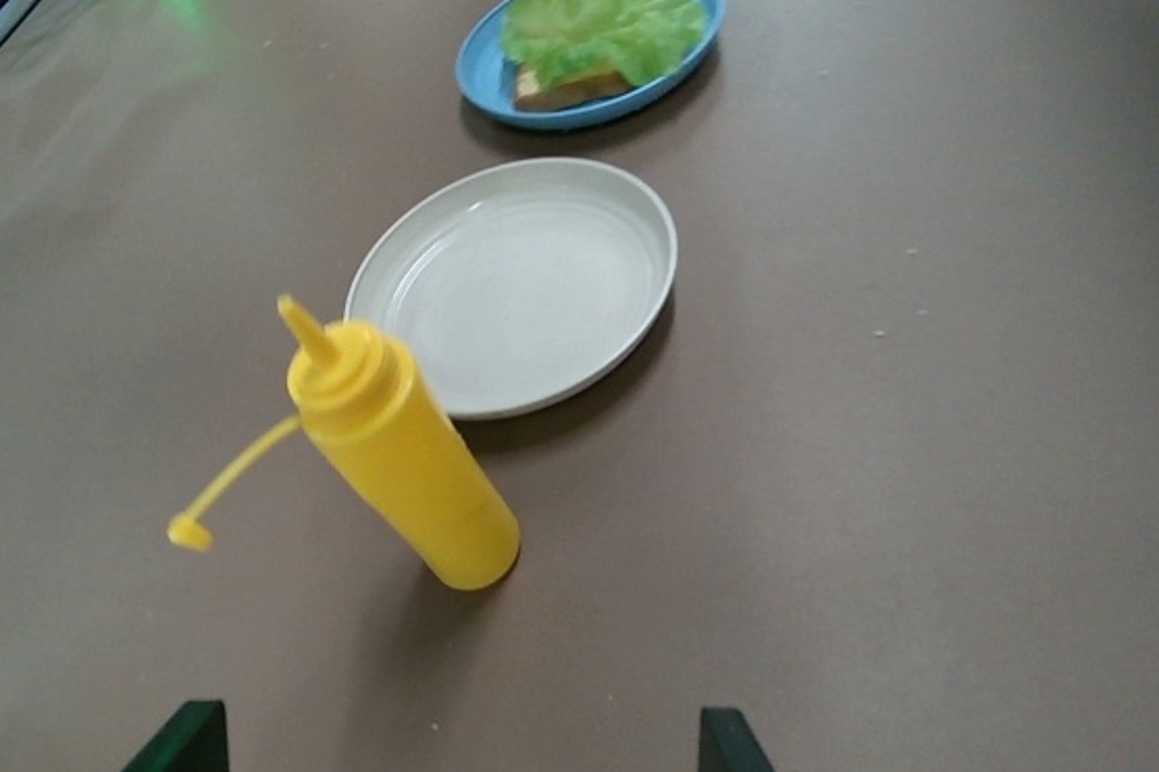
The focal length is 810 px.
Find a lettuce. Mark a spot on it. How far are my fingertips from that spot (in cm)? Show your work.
Where the fingertips would meet: at (470, 723), depth ≈ 16.4 cm
Lettuce: at (589, 21), depth ≈ 56.5 cm
Ahead = object depth - fingertip depth = 56.5 - 16.4 = 40.1 cm
Right of the fingertips ≈ 5.7 cm
Down from the fingertips ≈ -34.8 cm
Distance = √(ahead² + right² + down²) = √(40.1² + 5.7² + (-34.8)²) = 53.4 cm
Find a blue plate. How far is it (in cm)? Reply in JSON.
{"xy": [483, 71], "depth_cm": 61.0}
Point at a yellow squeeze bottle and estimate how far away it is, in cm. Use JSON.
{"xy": [373, 417], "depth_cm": 27.3}
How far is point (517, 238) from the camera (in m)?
0.505
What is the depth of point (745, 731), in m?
0.134
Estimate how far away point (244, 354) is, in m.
0.524
